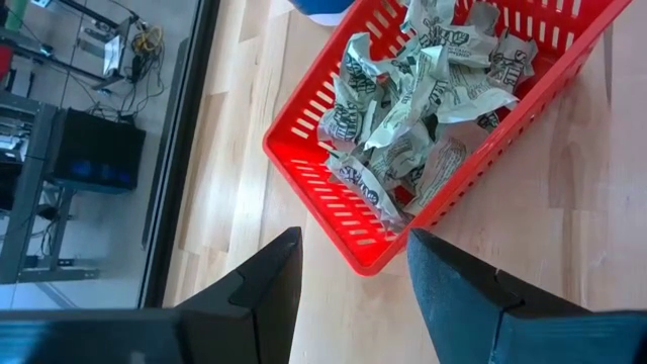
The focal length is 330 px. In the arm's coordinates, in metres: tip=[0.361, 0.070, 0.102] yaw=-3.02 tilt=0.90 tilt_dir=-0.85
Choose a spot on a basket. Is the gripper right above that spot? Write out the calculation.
Basket: pixel (302, 161)
Going straight down, the gripper lands at: (401, 255)
Error right in the image ≈ -0.069 m
Error up in the image ≈ 0.068 m
Image right, in the arm's axes = (cos(yaw), sin(yaw)) = (cos(-3.02), sin(-3.02)) = (-0.993, -0.121)
Image up, in the arm's axes = (-sin(yaw), cos(yaw)) = (0.121, -0.993)
Move = error right × image right + error up × image up = -0.069 × (-0.993, -0.121) + 0.068 × (0.121, -0.993) = (0.077, -0.059) m
Goal = tip + move = (0.361, 0.070) + (0.077, -0.059) = (0.438, 0.011) m
Length of the move = √(0.077² + (-0.059)²) = 0.097 m
Lined up (within 0.02 m)? 0.097 ≥ 0.02, so no
